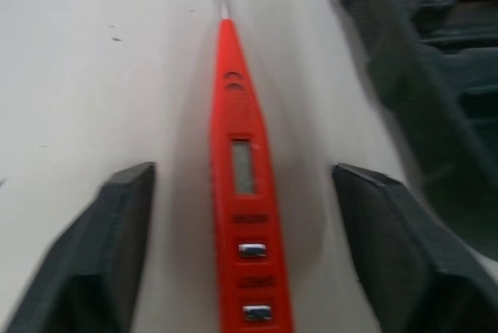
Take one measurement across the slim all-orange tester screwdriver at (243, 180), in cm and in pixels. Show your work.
Physical size ≈ 1.6 cm
Endpoints: (212, 183), (273, 179)
Apparent size = sqrt((273 - 212)^2 + (183 - 179)^2) = 61 px
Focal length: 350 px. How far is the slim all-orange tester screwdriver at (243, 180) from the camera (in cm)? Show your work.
Depth = focal length * physical size / apparent size = 350 * 1.6 / 61 = 9.2 cm
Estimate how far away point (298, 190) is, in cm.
10.3
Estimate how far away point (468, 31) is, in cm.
11.5
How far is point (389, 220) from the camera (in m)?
0.071
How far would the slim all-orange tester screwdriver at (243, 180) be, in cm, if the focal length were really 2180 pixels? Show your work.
Depth = focal length * physical size / apparent size = 2180 * 1.6 / 61 = 57.2 cm
